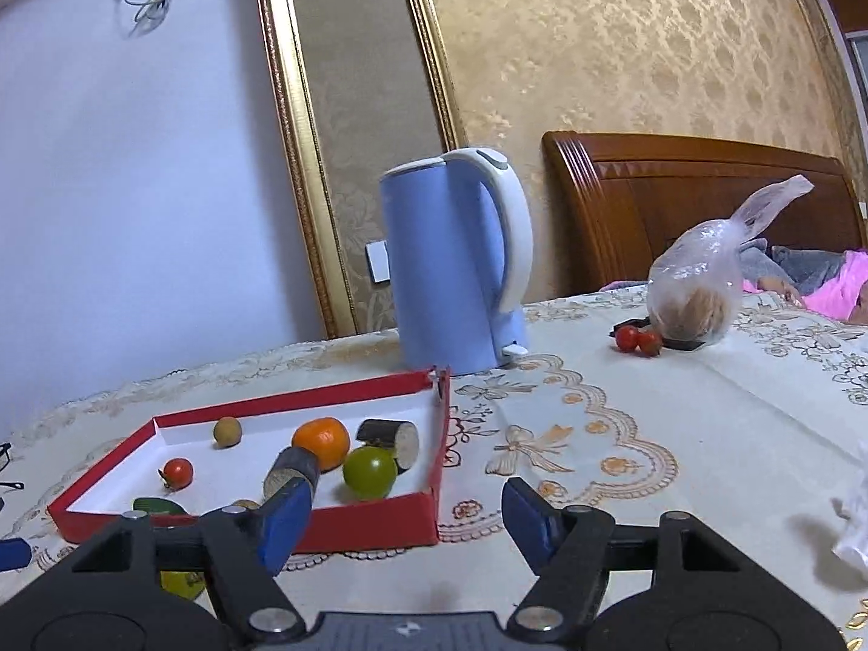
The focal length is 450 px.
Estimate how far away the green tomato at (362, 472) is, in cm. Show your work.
Physical size ≈ 3.4 cm
Endpoints: (343, 472), (397, 472)
Apparent size = 397 - 343 = 54 px
Distance from the camera = focal length · physical size / apparent size = 450 · 3.4 / 54 = 28.3 cm
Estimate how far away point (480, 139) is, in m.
1.004
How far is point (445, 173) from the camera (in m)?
0.426
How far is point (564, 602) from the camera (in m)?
0.060
